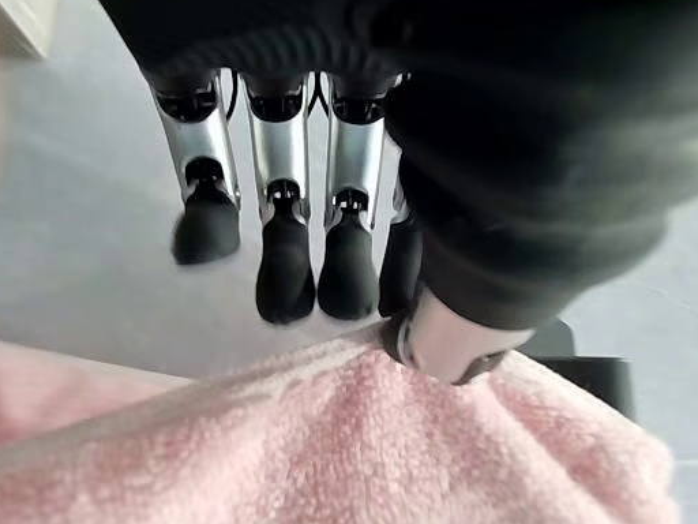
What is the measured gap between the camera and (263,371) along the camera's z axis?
0.449ft

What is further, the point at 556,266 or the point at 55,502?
the point at 55,502

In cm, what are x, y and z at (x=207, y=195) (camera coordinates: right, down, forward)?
(-4.8, -2.3, 14.4)

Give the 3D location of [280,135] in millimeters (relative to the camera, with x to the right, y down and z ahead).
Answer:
(-22, -41, 138)

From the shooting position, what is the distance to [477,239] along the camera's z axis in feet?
0.227

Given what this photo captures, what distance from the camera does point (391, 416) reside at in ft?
0.424

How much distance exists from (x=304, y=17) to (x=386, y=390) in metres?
0.103

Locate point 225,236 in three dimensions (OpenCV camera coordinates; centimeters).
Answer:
(-4.3, -0.9, 14.7)

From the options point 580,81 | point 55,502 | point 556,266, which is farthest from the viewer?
point 55,502

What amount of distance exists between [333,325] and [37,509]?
0.435ft

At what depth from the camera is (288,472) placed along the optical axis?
0.131m

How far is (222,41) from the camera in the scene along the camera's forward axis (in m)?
0.076

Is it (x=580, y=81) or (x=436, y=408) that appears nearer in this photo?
(x=580, y=81)

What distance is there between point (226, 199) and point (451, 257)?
0.098 metres

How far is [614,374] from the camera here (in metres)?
0.153

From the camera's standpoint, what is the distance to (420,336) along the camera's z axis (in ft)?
0.361

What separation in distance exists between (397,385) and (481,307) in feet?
0.184

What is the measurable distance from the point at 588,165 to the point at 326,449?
0.363 ft

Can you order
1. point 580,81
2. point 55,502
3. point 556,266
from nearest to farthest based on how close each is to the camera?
1. point 580,81
2. point 556,266
3. point 55,502

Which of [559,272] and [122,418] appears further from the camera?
[122,418]

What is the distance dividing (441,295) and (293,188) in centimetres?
7.5

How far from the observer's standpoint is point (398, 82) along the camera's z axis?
0.074m

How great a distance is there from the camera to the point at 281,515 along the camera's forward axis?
126 mm
